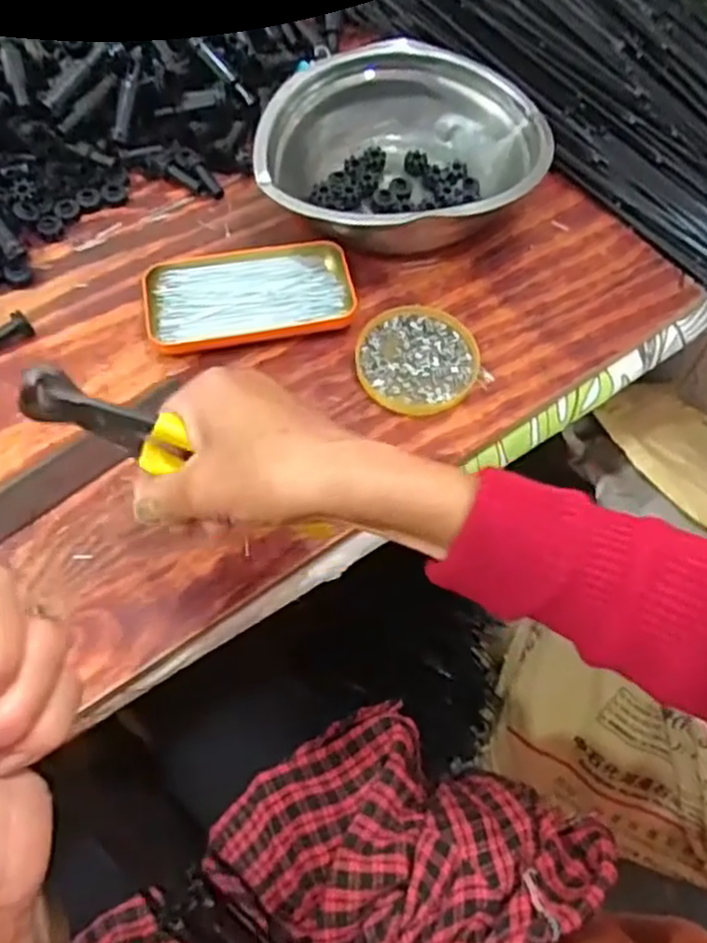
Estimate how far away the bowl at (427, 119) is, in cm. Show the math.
Edge pixels: (252, 147), (554, 147)
Physical span ≈ 22.5 cm
Apparent span = 554 - 252 = 302 px
Focal length ≈ 750 px
Distance = focal length × physical span / apparent span = 750 × 22.5 / 302 = 55.9 cm
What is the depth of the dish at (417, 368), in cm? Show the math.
Edge pixels: (354, 361), (481, 361)
Physical span ≈ 8.7 cm
Apparent span = 481 - 354 = 127 px
Distance = focal length × physical span / apparent span = 750 × 8.7 / 127 = 51.4 cm
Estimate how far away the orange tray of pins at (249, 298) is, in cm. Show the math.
Edge pixels: (144, 313), (352, 280)
Physical span ≈ 14.9 cm
Apparent span = √((352 - 144)² + (313 - 280)²) = 211 px
Distance = focal length × physical span / apparent span = 750 × 14.9 / 211 = 53.0 cm
